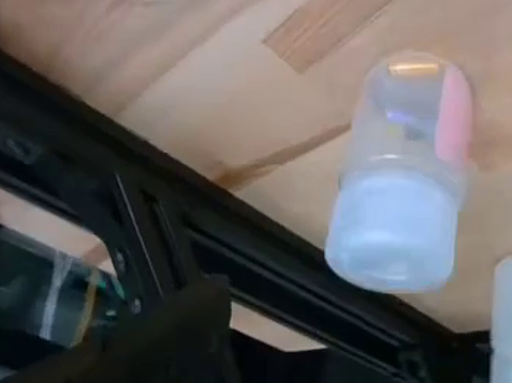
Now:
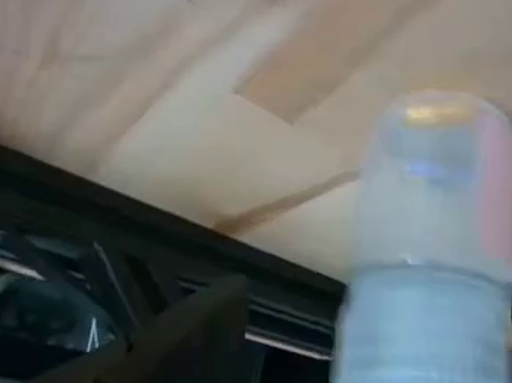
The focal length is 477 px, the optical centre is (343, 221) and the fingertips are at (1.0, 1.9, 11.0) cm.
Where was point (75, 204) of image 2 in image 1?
[102, 139]
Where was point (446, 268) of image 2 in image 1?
[416, 171]
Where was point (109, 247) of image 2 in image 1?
[127, 181]
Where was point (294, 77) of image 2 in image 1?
[311, 31]
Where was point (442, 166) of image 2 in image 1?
[414, 113]
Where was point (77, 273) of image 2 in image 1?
[99, 202]
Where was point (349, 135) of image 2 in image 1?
[345, 89]
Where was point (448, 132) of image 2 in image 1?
[421, 82]
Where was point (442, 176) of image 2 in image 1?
[413, 122]
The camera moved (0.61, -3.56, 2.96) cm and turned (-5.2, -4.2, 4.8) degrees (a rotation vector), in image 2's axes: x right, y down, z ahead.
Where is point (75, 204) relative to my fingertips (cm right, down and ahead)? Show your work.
Same point in image 1: (102, 139)
Lens distortion: small
Without the rotation = (102, 139) rotated by (5.2, 4.2, -4.8) degrees = (133, 116)
Disparity in y = 116 - 204 = -88 px
Pixels from centre = 116 - 221 = -105 px
Depth = (focal length * move down - pixels from centre * move ahead) / disparity = (477 * (-3.56) - (-105) * 2.96) / (-88) = (-1698.12 - (-310.8)) / (-88) = -1387.32 / (-88) = 15.8 cm
Right of the camera = (x - centre x) * depth / focal length = (75 - 343) * 15.8 / 477 = -8.9 cm
Down from the camera = (y - centre y) * depth / focal length = (204 - 221) * 15.8 / 477 = -0.6 cm
From the fingertips = (right, down, depth) - fingertips = (-8.9, -0.6, 15.8) - (1.0, 1.9, 11.0) = (-9.9, -2.5, 4.8) cm
Would the fingertips close on that exact spot? no
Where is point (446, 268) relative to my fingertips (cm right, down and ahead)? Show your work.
Same point in image 1: (416, 171)
Lens distortion: small
Without the rotation = (416, 171) rotated by (5.2, 4.2, -4.8) degrees = (447, 118)
Disparity in y = 118 - 268 = -150 px
Pixels from centre = 118 - 221 = -103 px
Depth = (focal length * move down - pixels from centre * move ahead) / disparity = (477 * (-3.56) - (-103) * 2.96) / (-150) = (-1698.12 - (-304.88)) / (-150) = -1393.24 / (-150) = 9.3 cm
Right of the camera = (x - centre x) * depth / focal length = (446 - 343) * 9.3 / 477 = 2.0 cm
Down from the camera = (y - centre y) * depth / focal length = (268 - 221) * 9.3 / 477 = 0.9 cm
From the fingertips = (right, down, depth) - fingertips = (2.0, 0.9, 9.3) - (1.0, 1.9, 11.0) = (1.0, -1.0, -1.7) cm
Would the fingertips close on that exact spot? maybe
